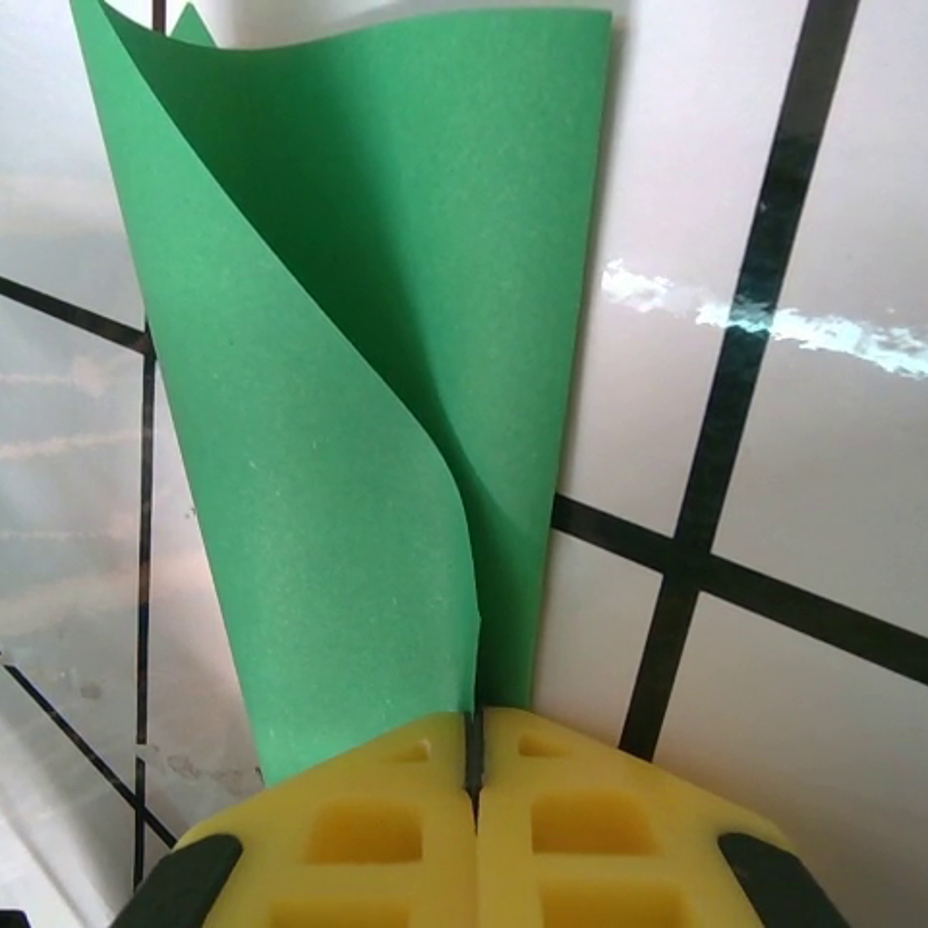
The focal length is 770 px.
**Question:** In the direction the fingers point, how far is the green paper near (354, 207) ahead of the jaws? Report lengths in cm.
**Answer:** 2.2 cm

**Question:** How far do you have to raise or lower the gripper, in its own frame, to point straight at the green paper near (354, 207)? Report lengths in cm.
**Answer:** 6.1 cm up

**Question:** Should the hand be moved left or right to match up with the green paper near (354, 207)?
**Answer:** left

